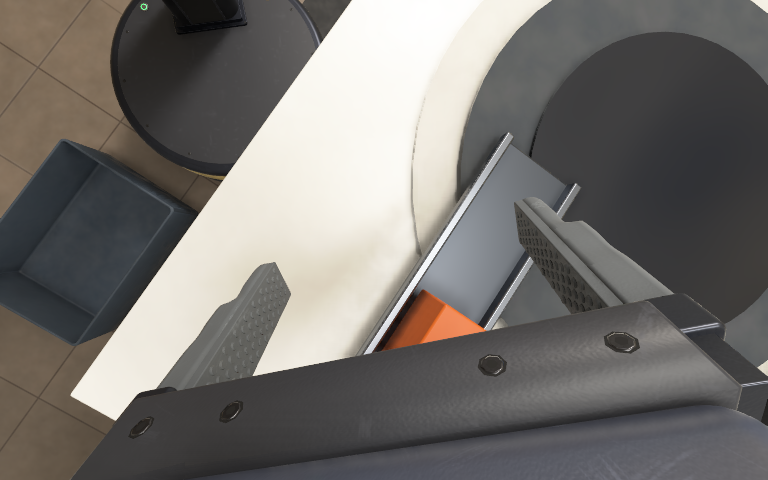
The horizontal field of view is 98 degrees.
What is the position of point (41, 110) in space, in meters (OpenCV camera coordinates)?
(-1.119, -0.423, 1.099)

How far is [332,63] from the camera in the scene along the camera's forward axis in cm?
28.7

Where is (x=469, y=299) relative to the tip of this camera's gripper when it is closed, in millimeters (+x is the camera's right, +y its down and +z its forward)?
(67, 45, 127)

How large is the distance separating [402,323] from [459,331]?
0.06 metres

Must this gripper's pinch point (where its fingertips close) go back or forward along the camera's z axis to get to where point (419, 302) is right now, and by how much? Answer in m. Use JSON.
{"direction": "forward", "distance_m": 0.105}

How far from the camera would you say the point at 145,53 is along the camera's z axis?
2.957 ft

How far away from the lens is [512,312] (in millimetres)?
295

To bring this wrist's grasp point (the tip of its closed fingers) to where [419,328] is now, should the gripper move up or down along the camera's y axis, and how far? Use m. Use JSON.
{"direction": "down", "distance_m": 0.055}

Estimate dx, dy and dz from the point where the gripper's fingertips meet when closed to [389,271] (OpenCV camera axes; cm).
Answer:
(0.0, 2.2, 13.9)

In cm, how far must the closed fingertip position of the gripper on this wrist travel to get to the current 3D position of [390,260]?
13.9

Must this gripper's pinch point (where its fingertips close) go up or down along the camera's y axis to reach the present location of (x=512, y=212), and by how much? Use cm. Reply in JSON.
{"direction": "up", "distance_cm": 2.9}

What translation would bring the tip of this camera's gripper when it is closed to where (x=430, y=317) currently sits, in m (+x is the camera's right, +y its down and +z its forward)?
(0.026, 0.046, 0.066)

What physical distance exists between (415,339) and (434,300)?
0.03 meters

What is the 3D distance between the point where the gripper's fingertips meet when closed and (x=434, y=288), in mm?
133

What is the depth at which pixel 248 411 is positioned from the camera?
0.06 meters

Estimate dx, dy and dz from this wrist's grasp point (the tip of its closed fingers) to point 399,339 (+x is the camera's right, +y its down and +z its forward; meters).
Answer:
(0.007, 0.069, 0.094)

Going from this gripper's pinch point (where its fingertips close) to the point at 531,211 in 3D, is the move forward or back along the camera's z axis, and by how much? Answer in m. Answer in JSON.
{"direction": "back", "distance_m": 0.026}

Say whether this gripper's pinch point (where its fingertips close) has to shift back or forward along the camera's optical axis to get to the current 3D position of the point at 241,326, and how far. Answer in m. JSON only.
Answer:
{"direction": "back", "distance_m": 0.032}

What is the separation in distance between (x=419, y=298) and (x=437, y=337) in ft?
0.19

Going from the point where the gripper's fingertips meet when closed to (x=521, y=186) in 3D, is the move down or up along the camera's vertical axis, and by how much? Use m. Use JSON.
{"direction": "up", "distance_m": 0.051}
